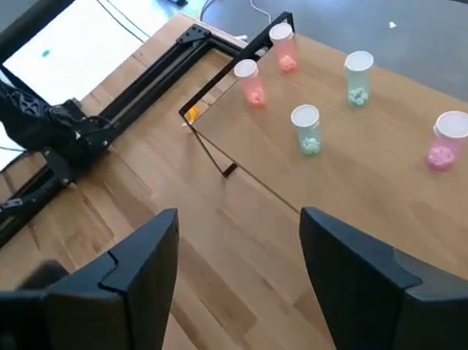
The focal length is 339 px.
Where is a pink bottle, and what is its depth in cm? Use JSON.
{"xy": [445, 140], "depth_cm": 28.0}
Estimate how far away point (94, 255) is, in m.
0.582
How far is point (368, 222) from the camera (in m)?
0.317
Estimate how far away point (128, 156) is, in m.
0.668
